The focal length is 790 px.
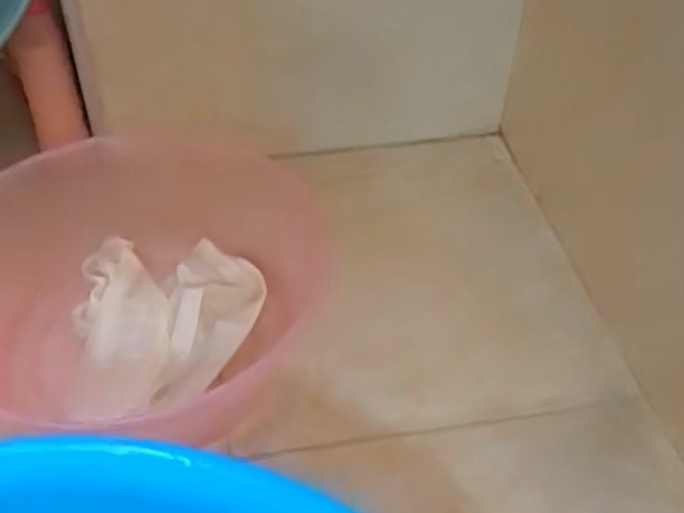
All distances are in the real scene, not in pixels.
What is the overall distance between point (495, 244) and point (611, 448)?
234 millimetres

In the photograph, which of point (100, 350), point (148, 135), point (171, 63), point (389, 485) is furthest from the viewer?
point (171, 63)

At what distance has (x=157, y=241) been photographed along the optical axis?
2.655 ft

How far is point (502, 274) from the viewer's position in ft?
2.387

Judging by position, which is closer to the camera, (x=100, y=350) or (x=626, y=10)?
(x=100, y=350)

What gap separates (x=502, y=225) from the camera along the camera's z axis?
77.3 cm

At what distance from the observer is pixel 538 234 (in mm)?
756

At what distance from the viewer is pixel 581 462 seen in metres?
0.579

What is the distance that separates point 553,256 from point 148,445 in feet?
1.519

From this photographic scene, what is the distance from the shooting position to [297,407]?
60.0 centimetres

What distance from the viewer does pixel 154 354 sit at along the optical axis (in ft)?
2.022

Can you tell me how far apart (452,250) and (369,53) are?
0.230 m

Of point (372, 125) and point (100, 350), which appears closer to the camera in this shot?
point (100, 350)

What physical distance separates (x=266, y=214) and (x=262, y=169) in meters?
0.057

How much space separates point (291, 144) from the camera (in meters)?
0.833

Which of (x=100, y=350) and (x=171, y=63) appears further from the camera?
(x=171, y=63)

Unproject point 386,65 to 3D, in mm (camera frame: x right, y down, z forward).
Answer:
(46, -200, 831)

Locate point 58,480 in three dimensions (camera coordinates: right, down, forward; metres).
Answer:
(-0.135, 0.107, 0.375)

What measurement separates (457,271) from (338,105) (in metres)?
0.225

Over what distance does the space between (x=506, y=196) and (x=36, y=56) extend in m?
0.481

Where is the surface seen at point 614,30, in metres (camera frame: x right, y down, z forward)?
(0.264, -0.219, 0.773)

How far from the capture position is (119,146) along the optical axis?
2.306ft

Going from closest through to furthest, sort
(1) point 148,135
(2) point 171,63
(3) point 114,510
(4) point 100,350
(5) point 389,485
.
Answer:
(3) point 114,510 → (5) point 389,485 → (4) point 100,350 → (1) point 148,135 → (2) point 171,63
